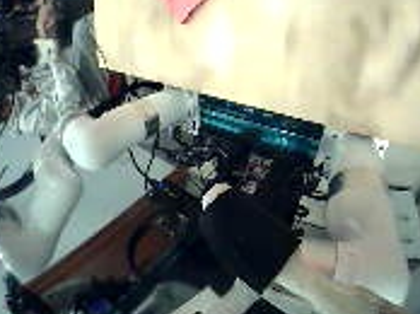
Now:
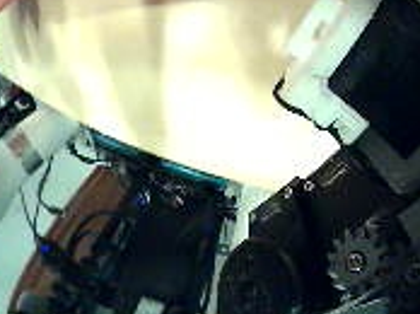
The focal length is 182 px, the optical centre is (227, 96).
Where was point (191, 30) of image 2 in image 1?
[314, 19]
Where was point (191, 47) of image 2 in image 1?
[314, 28]
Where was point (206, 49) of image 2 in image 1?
[321, 29]
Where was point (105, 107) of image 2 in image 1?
[241, 76]
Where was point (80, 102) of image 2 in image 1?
[217, 76]
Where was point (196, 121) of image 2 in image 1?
[312, 75]
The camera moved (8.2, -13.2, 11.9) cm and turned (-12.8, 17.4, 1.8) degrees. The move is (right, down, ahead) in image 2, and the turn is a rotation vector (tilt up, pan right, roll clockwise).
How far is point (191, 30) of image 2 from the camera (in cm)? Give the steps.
Match in image 1: (314, 19)
Lens distortion: too large to triangulate
Depth by eye ≈ 13.7 cm
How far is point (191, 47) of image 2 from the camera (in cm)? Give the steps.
Match in image 1: (314, 28)
Lens distortion: too large to triangulate
Depth by eye ≈ 14.4 cm
